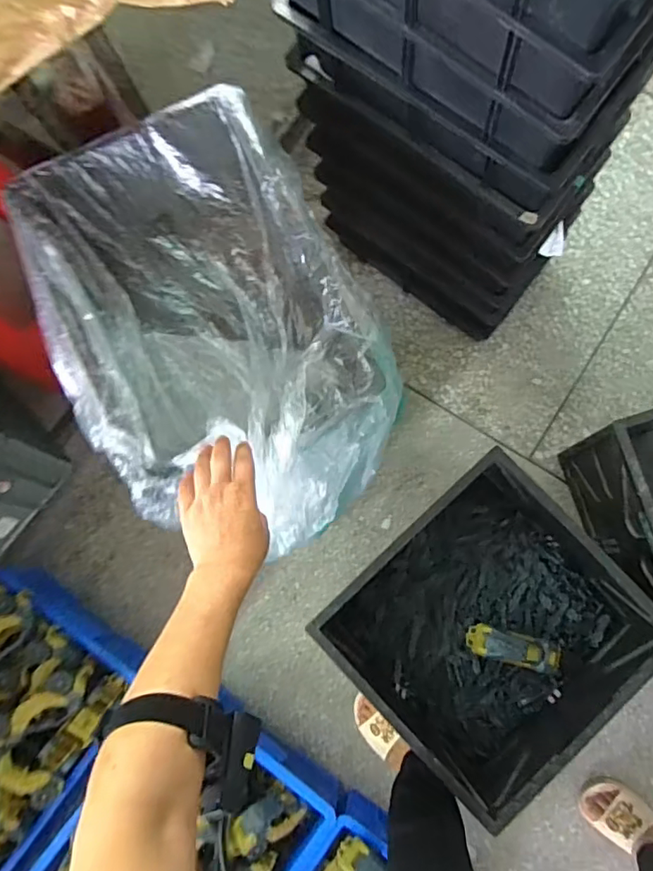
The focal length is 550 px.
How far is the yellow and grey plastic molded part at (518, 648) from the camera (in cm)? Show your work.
Edge pixels: (465, 636), (560, 663)
Actual size ≈ 17.7 cm
Size in pixels = √((560 − 465)² + (663 − 636)²) = 99 px
Distance = focal length × actual size ÷ size in pixels = 550 × 17.7 ÷ 99 = 98.3 cm
